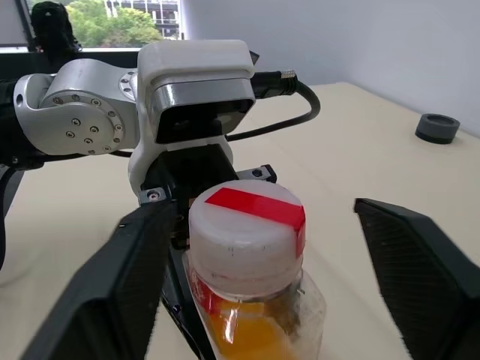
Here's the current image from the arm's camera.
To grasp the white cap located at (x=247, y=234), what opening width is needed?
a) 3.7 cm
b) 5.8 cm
a) 3.7 cm

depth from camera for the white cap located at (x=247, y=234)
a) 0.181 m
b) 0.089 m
b) 0.089 m

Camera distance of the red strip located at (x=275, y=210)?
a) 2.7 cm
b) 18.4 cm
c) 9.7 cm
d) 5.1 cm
c) 9.7 cm

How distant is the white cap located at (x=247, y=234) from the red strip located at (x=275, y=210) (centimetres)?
1.4 cm

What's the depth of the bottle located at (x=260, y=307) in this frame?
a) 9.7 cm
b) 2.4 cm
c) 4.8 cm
a) 9.7 cm

